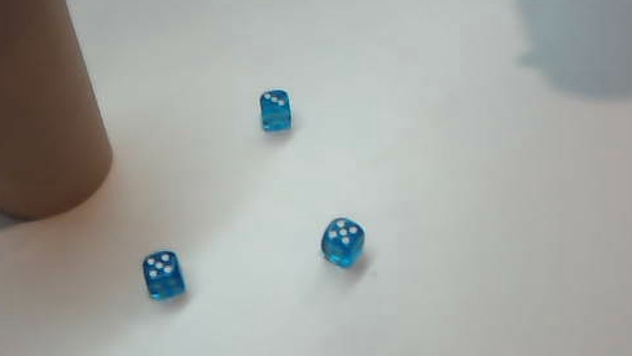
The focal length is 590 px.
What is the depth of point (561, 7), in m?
0.27
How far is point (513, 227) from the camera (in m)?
0.21
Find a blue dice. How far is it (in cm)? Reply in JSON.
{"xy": [343, 238], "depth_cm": 19.5}
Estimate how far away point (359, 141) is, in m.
0.23
